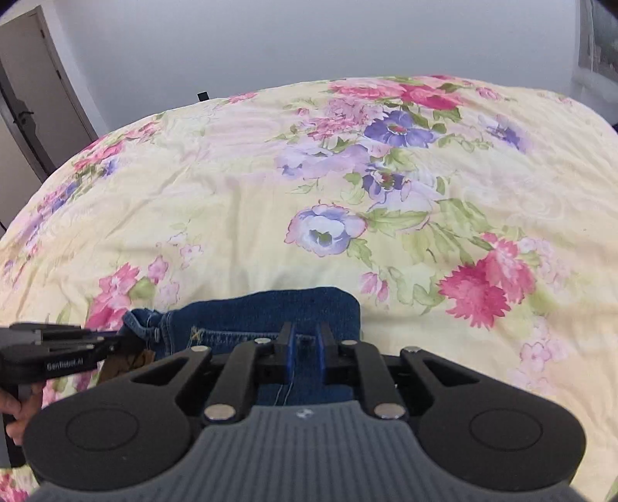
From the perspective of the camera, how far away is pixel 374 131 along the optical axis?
0.401 m

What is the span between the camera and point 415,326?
21.5cm

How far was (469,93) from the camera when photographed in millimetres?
449

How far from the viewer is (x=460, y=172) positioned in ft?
1.010

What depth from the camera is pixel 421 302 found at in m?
0.225

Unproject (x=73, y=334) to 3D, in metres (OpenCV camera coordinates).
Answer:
(-0.226, 0.073, 0.207)

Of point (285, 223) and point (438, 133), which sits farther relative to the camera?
point (438, 133)

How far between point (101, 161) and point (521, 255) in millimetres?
908

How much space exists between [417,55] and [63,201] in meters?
1.743

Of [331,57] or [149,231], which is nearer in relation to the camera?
[149,231]

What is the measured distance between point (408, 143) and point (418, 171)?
7.2 centimetres

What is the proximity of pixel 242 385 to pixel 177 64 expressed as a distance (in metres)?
2.333

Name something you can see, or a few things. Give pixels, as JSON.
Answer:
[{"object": "pants", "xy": [270, 309]}, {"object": "door", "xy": [31, 97]}]

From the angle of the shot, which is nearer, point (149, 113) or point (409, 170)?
point (409, 170)

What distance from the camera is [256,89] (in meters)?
1.687

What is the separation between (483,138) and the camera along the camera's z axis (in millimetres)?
348

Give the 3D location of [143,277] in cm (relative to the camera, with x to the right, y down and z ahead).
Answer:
(-20.2, 2.4, 32.0)

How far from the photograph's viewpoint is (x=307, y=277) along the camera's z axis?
263 mm
